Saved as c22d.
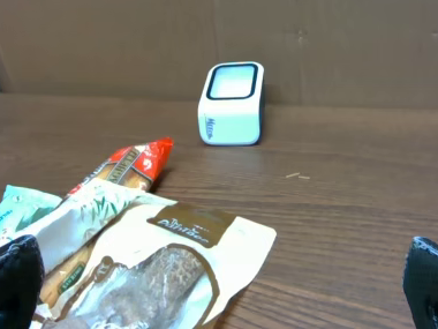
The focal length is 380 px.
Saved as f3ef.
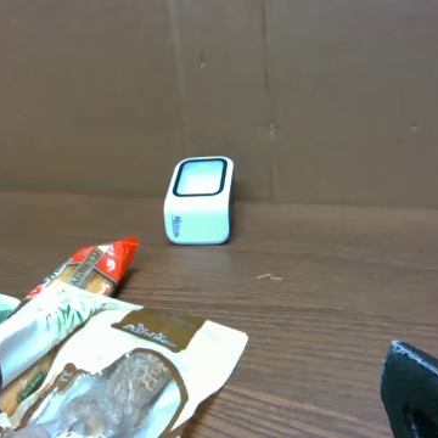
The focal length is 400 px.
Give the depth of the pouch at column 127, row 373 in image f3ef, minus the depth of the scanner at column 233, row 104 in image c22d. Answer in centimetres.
-21.6
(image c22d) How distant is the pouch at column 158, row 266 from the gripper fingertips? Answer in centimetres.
23.7
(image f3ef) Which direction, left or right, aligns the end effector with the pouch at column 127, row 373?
left
